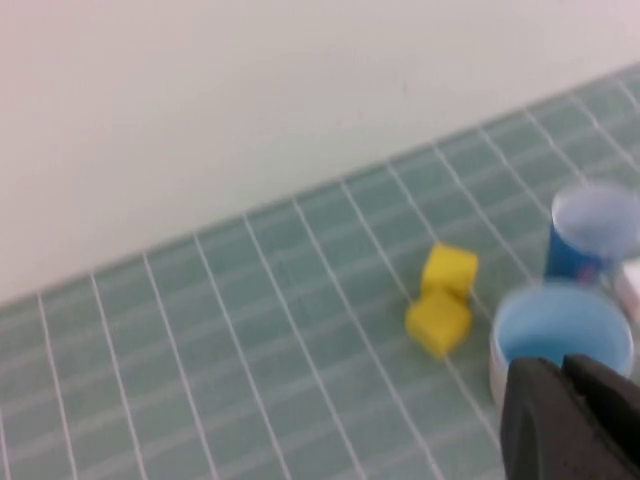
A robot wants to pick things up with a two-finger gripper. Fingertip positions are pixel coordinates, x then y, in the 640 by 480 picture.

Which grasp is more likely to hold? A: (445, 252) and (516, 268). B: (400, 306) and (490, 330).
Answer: B

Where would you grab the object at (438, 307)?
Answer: [[405, 298], [488, 324]]

